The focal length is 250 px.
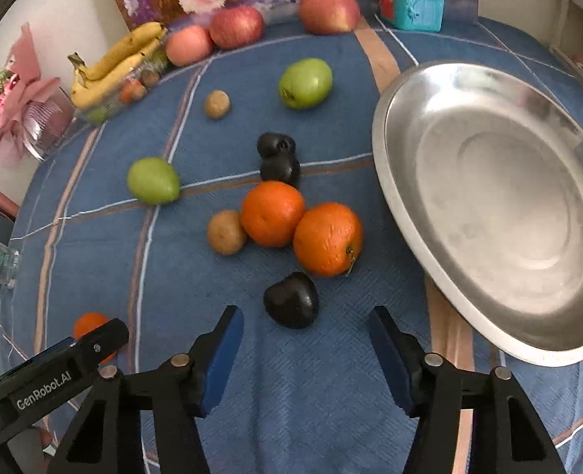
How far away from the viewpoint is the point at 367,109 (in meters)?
0.17

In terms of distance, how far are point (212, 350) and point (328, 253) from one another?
64 millimetres

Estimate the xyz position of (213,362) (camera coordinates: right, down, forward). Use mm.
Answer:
(-26, 41, 74)

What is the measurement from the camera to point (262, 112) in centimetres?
19.5

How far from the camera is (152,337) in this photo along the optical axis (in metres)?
0.14

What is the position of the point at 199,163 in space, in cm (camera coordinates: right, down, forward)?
(-7.5, -6.0, 19.1)

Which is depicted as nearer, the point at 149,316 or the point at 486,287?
the point at 486,287

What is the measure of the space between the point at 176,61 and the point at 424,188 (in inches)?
14.29

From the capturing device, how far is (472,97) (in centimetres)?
14.7

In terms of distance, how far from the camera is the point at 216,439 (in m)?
0.11

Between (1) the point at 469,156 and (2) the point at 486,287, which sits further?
(1) the point at 469,156

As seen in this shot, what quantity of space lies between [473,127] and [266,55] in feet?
0.74

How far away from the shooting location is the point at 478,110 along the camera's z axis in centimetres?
14.8

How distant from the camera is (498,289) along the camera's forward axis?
105 mm

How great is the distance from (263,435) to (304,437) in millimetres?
22

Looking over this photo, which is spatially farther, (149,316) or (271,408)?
(149,316)

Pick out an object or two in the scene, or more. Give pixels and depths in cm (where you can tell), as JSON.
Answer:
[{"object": "green mango", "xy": [152, 180], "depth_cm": 16.1}, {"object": "green apple", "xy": [305, 82], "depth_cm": 16.1}, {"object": "pink bouquet", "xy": [12, 98]}, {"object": "dark fruit", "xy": [291, 300], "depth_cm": 11.6}, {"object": "teal box", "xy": [410, 1]}, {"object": "brown kiwi", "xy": [225, 232], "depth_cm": 13.8}]

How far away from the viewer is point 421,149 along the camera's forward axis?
14.5 cm
